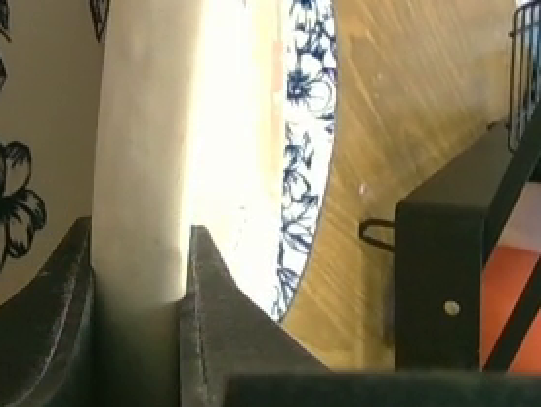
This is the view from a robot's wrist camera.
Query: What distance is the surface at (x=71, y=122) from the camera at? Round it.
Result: about 8 in
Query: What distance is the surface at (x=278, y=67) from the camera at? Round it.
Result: about 11 in
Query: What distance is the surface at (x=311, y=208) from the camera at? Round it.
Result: about 13 in
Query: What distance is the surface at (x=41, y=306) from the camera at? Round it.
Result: about 4 in
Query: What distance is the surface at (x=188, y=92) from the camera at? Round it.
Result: about 4 in
